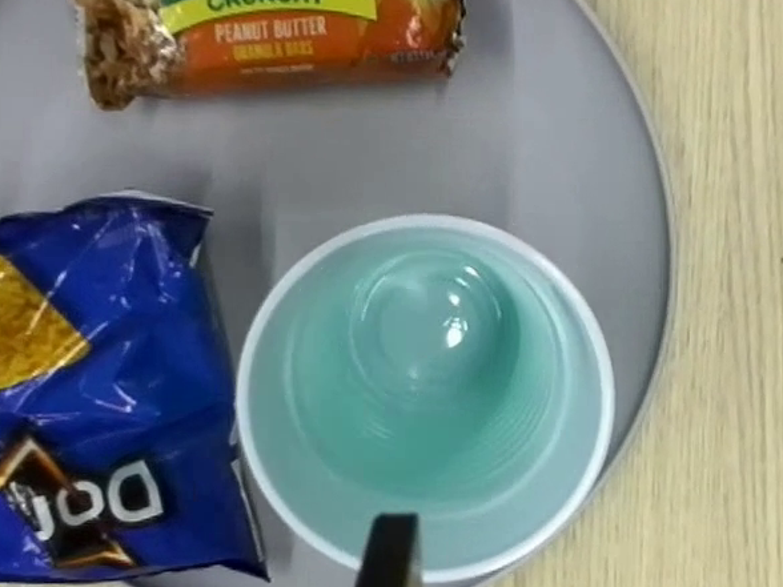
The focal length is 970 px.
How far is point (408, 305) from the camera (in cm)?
35.0
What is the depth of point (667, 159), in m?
0.34
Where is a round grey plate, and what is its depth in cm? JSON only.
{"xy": [512, 147], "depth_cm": 33.8}
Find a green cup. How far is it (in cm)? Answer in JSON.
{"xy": [422, 373], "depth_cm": 35.5}
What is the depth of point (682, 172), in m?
0.34
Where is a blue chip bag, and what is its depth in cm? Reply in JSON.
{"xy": [44, 344], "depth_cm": 30.4}
